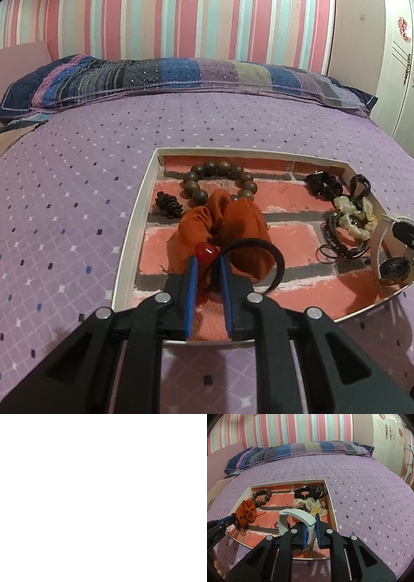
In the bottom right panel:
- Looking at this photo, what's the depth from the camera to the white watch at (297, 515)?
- 10.0 centimeters.
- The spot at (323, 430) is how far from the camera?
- 106.0 centimeters.
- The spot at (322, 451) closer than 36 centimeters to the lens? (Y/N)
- N.
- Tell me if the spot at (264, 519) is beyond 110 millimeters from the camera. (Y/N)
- Y.
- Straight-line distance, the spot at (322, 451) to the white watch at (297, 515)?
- 85.5 centimeters.
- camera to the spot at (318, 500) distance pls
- 19.9 centimeters.
